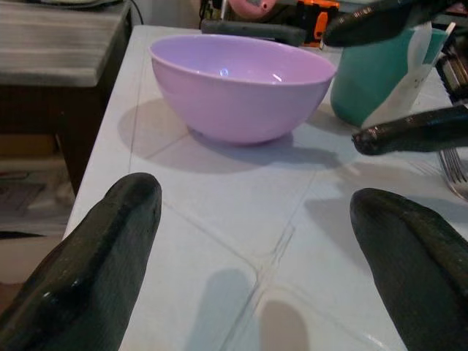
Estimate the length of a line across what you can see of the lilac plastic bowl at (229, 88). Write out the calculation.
True size: about 12.8 cm
Opposite edges: (157, 79), (320, 101)
Size in the image = sqrt((320 - 157)^2 + (101 - 79)^2) = 164 px
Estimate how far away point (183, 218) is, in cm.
18.8
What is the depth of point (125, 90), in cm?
34.4
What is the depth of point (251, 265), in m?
0.166
